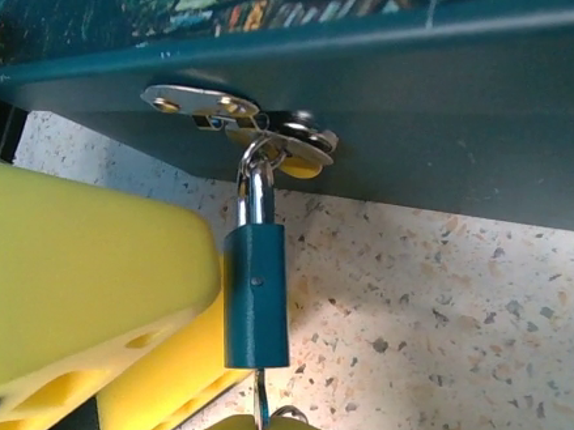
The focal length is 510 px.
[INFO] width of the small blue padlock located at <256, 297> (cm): 1.1
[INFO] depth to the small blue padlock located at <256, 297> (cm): 8.5
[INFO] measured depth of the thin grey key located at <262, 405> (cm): 8.9
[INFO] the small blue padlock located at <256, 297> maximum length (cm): 3.9
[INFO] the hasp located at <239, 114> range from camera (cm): 8.1
